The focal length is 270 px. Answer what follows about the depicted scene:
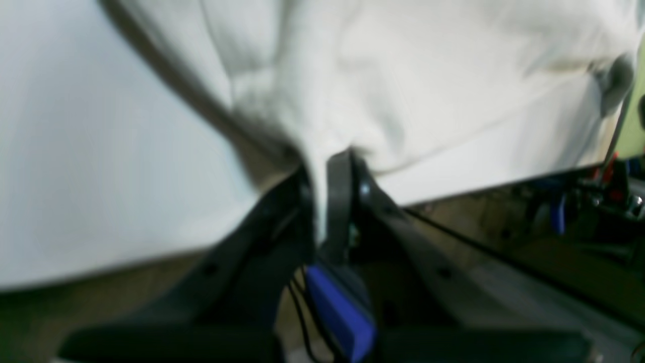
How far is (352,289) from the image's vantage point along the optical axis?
1.109ft

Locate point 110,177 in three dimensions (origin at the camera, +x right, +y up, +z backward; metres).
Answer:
(-0.080, 0.003, -0.100)

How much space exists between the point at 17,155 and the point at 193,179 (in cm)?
5.3

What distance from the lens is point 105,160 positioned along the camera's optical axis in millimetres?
98

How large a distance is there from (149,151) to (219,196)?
3.4 centimetres

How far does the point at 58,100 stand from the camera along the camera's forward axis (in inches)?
3.46

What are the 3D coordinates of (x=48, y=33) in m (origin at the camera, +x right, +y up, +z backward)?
(-0.086, 0.047, -0.082)

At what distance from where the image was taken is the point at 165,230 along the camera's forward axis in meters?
0.117

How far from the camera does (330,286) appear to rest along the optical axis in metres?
0.351

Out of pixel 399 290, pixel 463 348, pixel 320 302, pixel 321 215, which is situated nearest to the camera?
pixel 463 348

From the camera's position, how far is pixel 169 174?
111mm

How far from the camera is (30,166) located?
8.9 cm

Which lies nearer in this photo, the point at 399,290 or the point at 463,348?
the point at 463,348

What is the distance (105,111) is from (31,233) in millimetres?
49

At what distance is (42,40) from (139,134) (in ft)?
0.121

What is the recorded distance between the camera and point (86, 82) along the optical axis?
3.56 inches

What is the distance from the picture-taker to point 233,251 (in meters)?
0.069

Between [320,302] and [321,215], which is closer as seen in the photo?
[321,215]

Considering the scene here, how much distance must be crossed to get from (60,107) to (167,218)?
0.052m

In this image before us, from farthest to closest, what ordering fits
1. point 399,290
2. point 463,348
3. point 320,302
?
point 320,302
point 399,290
point 463,348

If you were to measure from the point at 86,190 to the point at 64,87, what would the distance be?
0.035 metres

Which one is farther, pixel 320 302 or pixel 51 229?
pixel 320 302

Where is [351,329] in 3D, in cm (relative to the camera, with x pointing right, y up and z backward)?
(2.6, -16.0, -30.1)
